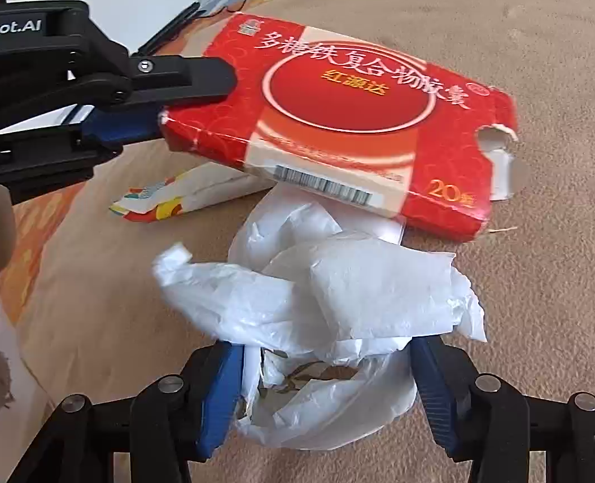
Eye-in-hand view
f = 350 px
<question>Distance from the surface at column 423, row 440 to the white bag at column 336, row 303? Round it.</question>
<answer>About 7 centimetres.</answer>
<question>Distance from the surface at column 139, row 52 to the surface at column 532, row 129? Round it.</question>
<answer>About 69 centimetres.</answer>
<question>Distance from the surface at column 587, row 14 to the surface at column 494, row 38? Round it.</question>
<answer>About 11 centimetres.</answer>
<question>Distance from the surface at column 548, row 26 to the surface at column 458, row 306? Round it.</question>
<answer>About 25 centimetres.</answer>
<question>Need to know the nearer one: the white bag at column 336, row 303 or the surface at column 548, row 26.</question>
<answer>The white bag at column 336, row 303.</answer>
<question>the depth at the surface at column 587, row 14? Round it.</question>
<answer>About 17 centimetres.</answer>
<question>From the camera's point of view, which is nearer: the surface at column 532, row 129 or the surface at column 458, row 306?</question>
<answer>The surface at column 458, row 306.</answer>
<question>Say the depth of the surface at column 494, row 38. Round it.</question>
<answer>About 19 centimetres.</answer>
